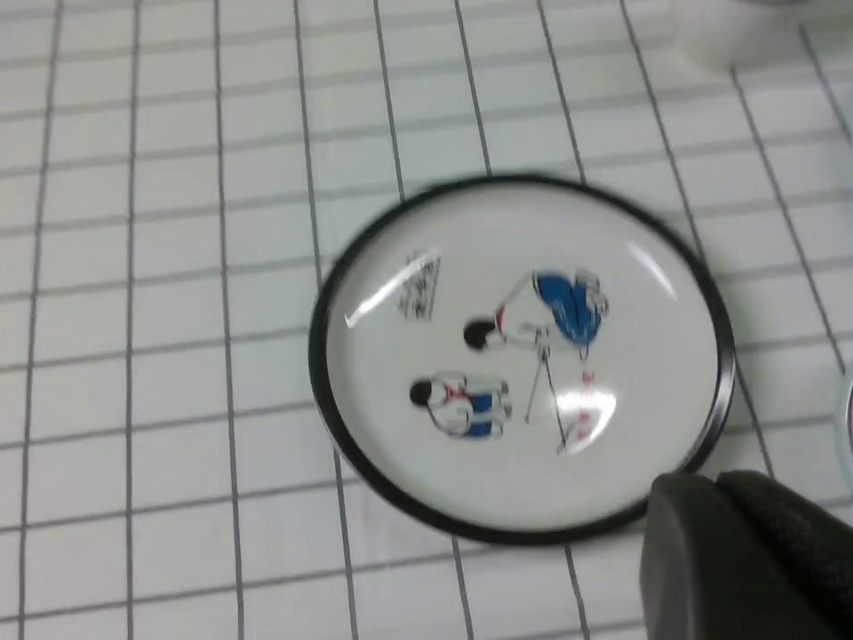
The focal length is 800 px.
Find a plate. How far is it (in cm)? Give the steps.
Location: (524, 358)
Endpoints: (309, 359), (734, 359)
Size in the image = 734 − 309 = 425 px
Real size ≈ 19.5 cm
Depth = focal length × real size ÷ size in the image = 800 × 19.5 ÷ 425 = 36.7 cm
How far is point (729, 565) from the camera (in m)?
0.092
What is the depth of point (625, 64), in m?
0.471
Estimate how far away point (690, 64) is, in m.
0.467
